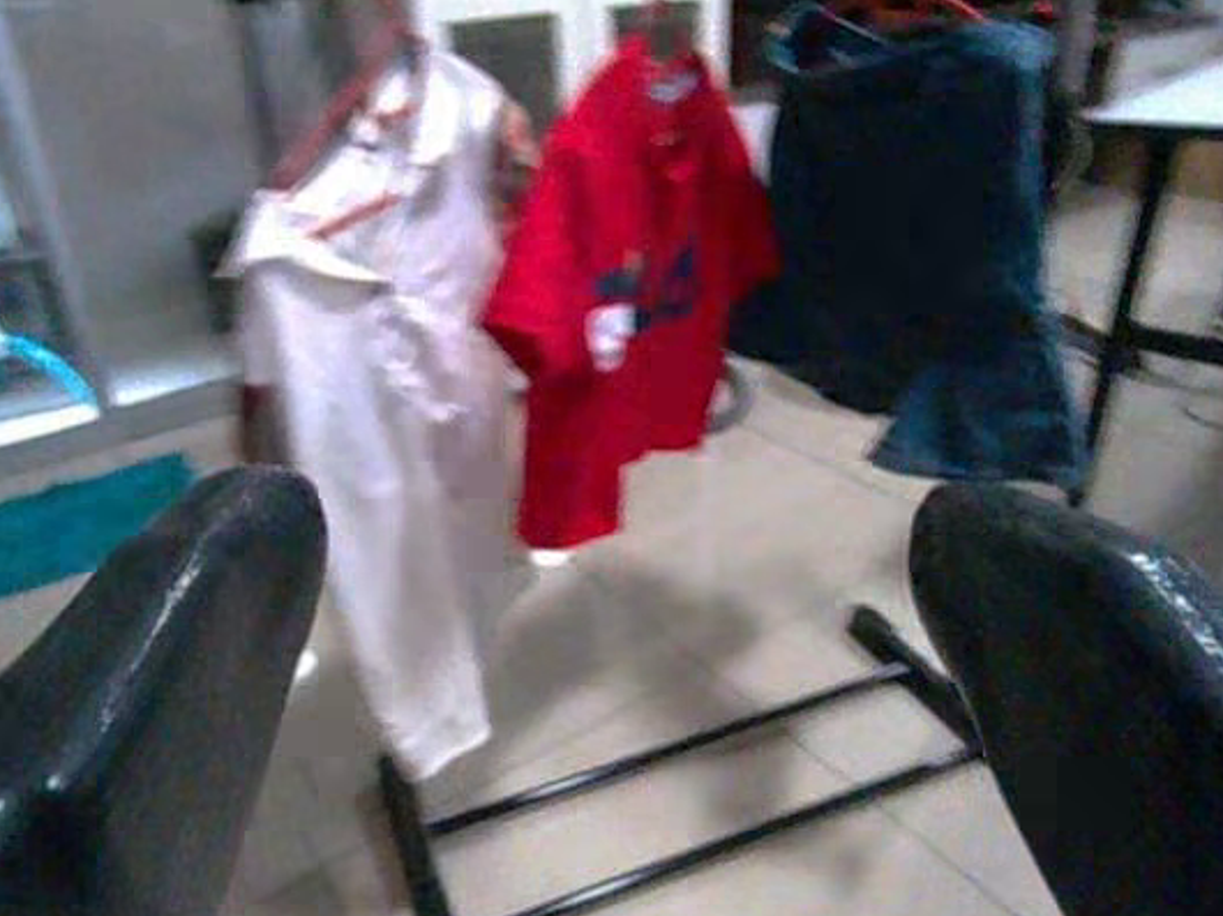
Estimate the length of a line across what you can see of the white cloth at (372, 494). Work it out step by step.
Actual size ≈ 46.2 cm
Endpoints: (361, 116), (379, 720)
Apparent size = √((379 - 361)² + (720 - 116)²) = 604 px
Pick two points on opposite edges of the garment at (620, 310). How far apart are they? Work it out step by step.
Actual size ≈ 42.5 cm
Endpoints: (531, 542), (709, 80)
Apparent size = √((709 - 531)² + (542 - 80)²) = 495 px
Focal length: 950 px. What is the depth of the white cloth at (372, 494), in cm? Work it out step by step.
Depth = focal length × actual size / apparent size = 950 × 46.2 / 604 = 72.7 cm
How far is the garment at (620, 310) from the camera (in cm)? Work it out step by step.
Depth = focal length × actual size / apparent size = 950 × 42.5 / 495 = 81.6 cm
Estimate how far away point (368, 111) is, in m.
0.658
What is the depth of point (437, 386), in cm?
72.4
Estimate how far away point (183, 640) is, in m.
0.070
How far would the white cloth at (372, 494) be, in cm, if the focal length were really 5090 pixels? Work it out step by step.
Depth = focal length × actual size / apparent size = 5090 × 46.2 / 604 = 389.3 cm
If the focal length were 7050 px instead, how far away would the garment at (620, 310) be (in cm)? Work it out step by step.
Depth = focal length × actual size / apparent size = 7050 × 42.5 / 495 = 605.3 cm
